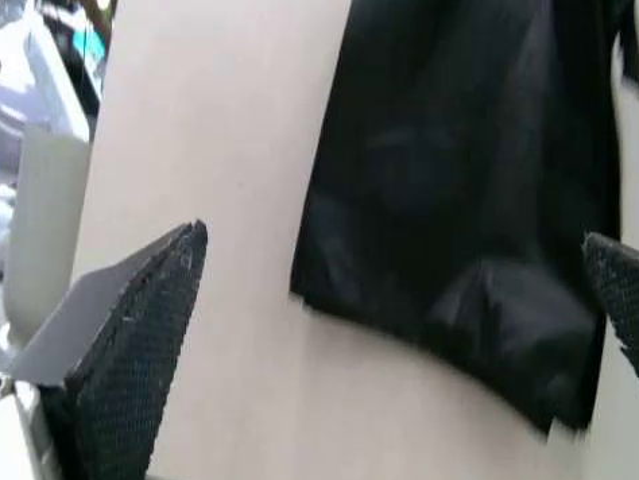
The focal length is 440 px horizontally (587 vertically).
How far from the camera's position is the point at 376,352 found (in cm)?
48.1

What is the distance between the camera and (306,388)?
0.513m

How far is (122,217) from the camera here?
25.55 inches

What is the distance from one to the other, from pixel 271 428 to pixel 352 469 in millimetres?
106

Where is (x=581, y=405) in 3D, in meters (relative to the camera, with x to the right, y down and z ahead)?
(0.207, 0.098, 0.336)

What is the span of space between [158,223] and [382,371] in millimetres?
347

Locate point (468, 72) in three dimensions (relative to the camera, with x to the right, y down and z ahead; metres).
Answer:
(0.143, -0.120, 0.410)

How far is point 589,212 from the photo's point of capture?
34.1 centimetres

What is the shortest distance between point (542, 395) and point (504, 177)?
14.6 cm

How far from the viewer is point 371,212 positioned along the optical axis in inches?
17.82

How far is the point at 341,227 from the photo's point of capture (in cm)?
46.2

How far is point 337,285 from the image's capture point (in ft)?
1.544

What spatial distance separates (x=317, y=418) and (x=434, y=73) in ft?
1.021

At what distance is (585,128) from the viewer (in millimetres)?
345

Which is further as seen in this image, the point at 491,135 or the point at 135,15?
the point at 135,15

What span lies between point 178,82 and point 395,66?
329 millimetres

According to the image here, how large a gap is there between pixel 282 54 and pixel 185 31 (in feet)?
0.536

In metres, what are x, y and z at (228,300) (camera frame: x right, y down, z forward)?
(-0.115, 0.057, 0.564)

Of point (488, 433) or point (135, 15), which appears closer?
point (488, 433)

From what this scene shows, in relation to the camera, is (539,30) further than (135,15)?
No

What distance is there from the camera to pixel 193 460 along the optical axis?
1.892ft
